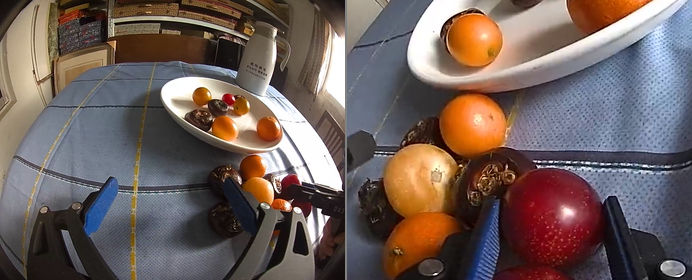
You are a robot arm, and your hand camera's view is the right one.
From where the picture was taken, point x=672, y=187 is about 4.7 inches away.
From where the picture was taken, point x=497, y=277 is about 4.1 inches away.
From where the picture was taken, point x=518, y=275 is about 4.0 inches away.
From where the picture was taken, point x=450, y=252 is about 3.6 inches away.
